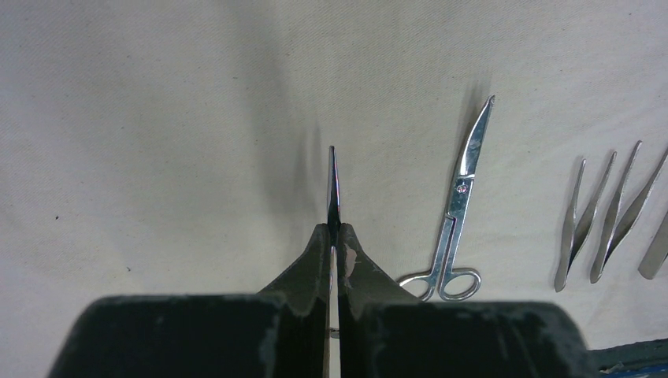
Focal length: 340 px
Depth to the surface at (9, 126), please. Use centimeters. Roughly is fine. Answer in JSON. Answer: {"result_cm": 12}
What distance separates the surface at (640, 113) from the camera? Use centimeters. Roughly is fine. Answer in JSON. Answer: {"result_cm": 15}
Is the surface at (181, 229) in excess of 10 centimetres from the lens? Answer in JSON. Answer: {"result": true}
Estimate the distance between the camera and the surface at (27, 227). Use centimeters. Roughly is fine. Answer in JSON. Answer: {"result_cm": 15}
